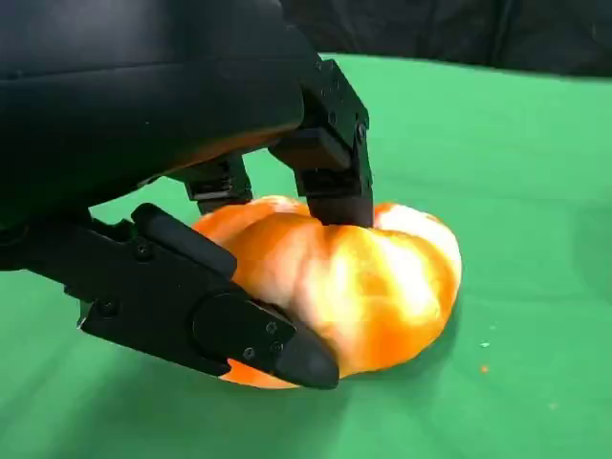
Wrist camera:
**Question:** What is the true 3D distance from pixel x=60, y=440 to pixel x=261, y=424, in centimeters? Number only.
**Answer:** 7.4

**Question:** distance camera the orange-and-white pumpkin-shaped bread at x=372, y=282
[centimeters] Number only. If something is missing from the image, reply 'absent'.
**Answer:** 12.4

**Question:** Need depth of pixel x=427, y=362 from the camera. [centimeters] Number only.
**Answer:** 15.2

